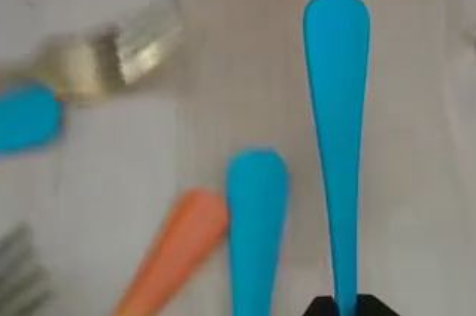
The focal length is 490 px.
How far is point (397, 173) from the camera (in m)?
0.162
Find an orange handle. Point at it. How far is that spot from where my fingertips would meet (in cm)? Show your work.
Where the fingertips would meet: pixel (341, 315), depth ≈ 11.0 cm
Orange handle: pixel (197, 221), depth ≈ 14.7 cm
Ahead = object depth - fingertip depth = 14.7 - 11.0 = 3.7 cm
Right of the fingertips ≈ -4.0 cm
Down from the fingertips ≈ -2.2 cm
Straight-line distance = √(ahead² + right² + down²) = √(3.7² + (-4.0)² + (-2.2)²) = 5.9 cm
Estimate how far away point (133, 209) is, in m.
0.148
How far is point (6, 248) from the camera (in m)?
0.140
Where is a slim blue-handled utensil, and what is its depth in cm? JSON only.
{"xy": [257, 179], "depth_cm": 15.4}
